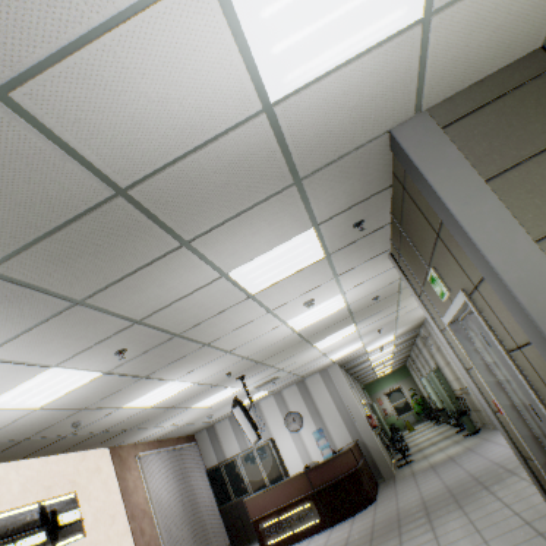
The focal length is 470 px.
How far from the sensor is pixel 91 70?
185 centimetres

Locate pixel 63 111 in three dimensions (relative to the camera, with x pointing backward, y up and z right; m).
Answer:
(-1.98, 0.73, -0.95)

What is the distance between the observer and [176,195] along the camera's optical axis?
2981mm

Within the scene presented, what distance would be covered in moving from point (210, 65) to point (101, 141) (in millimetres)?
667

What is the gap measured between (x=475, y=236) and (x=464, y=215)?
152 millimetres

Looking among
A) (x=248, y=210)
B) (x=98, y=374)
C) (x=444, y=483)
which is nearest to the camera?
(x=248, y=210)

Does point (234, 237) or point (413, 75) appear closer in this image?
point (413, 75)

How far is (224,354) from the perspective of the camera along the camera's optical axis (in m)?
7.57

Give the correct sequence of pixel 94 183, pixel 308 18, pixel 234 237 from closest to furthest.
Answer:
pixel 308 18 < pixel 94 183 < pixel 234 237

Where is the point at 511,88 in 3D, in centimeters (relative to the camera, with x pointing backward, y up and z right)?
(-339, 134, 169)

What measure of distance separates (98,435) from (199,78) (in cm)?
829

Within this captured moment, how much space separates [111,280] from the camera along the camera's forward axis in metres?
3.63

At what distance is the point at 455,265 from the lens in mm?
3959

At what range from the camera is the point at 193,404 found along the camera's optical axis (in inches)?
410

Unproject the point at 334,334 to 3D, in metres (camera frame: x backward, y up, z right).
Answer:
(-10.29, -1.23, 1.24)

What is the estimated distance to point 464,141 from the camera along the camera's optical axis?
337 cm

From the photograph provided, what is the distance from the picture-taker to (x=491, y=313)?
3.81 metres

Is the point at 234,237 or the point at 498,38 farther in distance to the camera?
the point at 234,237

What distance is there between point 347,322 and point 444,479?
373 cm

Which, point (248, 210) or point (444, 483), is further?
point (444, 483)

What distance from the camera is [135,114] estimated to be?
219 centimetres

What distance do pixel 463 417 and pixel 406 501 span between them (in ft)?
18.7

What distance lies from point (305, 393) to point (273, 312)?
8933mm
